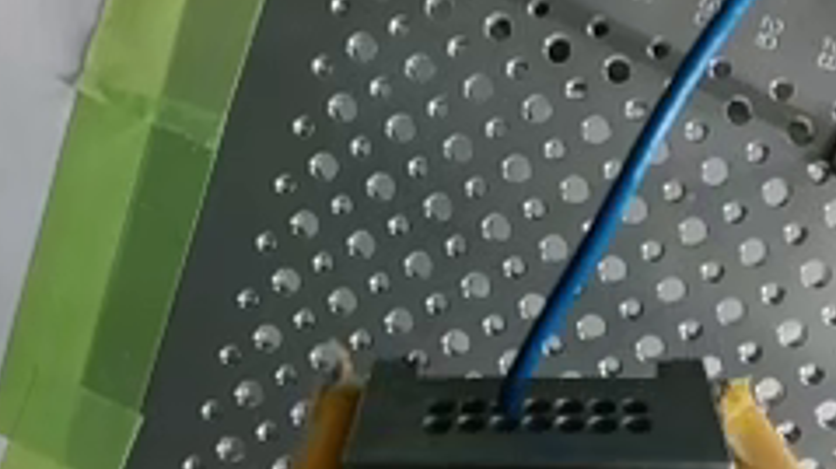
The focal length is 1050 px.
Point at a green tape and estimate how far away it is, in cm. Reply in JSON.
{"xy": [159, 78], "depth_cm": 34.4}
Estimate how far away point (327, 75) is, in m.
0.339
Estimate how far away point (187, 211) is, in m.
0.348
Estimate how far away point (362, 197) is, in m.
0.342
